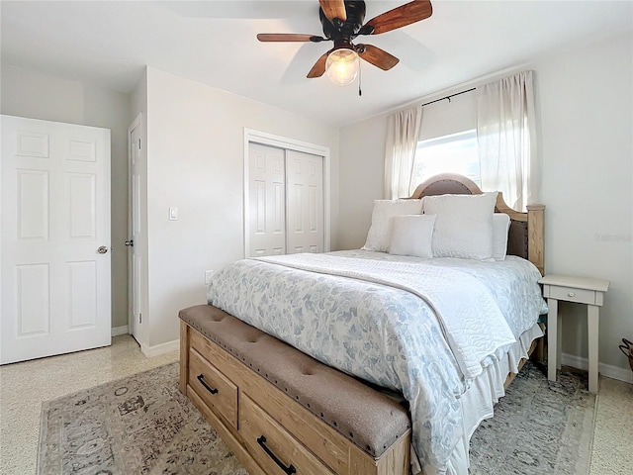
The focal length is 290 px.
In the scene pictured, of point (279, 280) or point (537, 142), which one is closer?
point (279, 280)

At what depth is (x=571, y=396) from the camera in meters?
1.89

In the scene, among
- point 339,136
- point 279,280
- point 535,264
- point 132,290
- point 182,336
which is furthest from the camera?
point 339,136

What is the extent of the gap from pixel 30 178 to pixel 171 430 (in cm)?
241

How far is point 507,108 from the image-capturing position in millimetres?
2594

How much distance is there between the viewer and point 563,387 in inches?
78.7

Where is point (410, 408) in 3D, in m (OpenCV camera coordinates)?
(0.30, 0.55, 0.94)

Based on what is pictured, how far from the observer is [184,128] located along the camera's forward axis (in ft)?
8.96

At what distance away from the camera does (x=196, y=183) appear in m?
2.82

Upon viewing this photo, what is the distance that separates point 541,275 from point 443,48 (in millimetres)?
1940

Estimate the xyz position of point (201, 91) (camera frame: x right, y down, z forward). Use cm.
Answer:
(-111, -141, 284)

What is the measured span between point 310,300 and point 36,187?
2705 millimetres

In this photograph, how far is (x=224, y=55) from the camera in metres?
2.37

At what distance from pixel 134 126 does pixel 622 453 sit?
13.6ft

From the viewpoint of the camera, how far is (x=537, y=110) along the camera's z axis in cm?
247

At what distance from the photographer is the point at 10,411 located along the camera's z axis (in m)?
1.75

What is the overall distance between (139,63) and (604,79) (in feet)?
11.9

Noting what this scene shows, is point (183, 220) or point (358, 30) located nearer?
point (358, 30)

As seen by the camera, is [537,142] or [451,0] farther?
[537,142]

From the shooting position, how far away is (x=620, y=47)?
2094 mm

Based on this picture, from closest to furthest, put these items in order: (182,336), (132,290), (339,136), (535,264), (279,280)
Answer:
1. (279,280)
2. (182,336)
3. (535,264)
4. (132,290)
5. (339,136)

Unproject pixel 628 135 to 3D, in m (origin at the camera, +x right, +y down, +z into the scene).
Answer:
(2.19, -0.72, 2.06)

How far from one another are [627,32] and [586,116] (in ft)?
1.85
